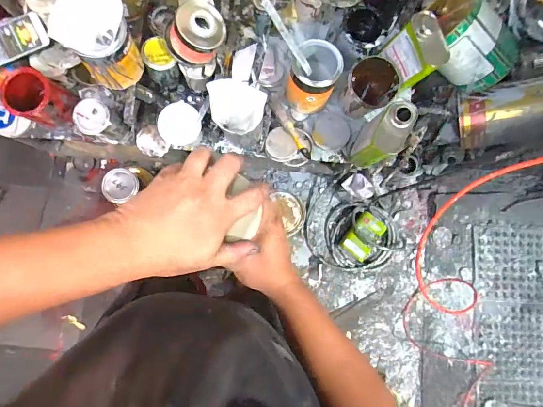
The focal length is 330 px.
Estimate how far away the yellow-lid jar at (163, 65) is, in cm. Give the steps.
Endpoints: (150, 38), (171, 89)
Real span ≈ 12.8 cm
Apparent span = √((171 - 150)² + (89 - 38)²) = 55 px
Depth = focal length · real span / apparent span = 330 · 12.8 / 55 = 76.8 cm
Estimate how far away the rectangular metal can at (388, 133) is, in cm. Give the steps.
Endpoints: (351, 163), (417, 107)
Real span ≈ 19.7 cm
Apparent span = √((417 - 351)² + (163 - 107)²) = 87 px
Depth = focal length · real span / apparent span = 330 · 19.7 / 87 = 74.7 cm
